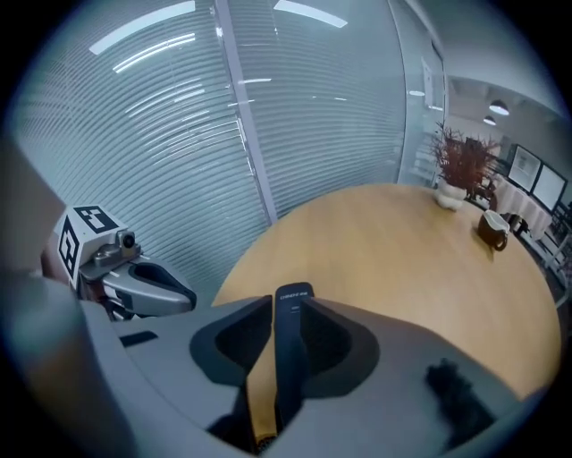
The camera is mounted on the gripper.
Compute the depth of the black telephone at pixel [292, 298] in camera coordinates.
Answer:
14.7 cm
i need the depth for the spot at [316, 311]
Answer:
8.0 cm
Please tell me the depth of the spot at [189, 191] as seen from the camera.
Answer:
37.1 cm
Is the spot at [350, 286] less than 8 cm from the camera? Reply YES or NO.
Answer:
NO
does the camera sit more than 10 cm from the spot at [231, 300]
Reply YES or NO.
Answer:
YES
